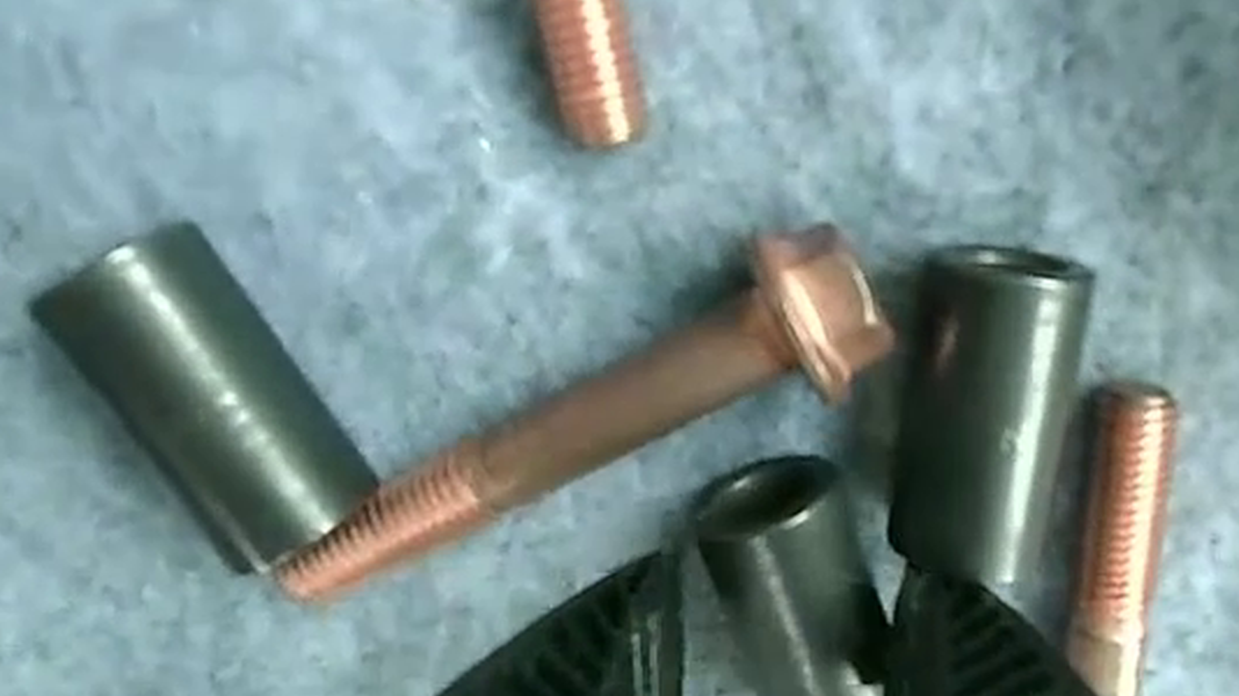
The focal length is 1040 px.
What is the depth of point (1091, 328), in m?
0.12
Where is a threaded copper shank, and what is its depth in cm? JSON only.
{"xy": [1114, 539], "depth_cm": 12.3}
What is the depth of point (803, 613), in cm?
11.4
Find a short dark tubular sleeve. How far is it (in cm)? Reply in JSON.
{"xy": [801, 609], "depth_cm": 11.4}
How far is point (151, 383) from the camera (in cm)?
10.3
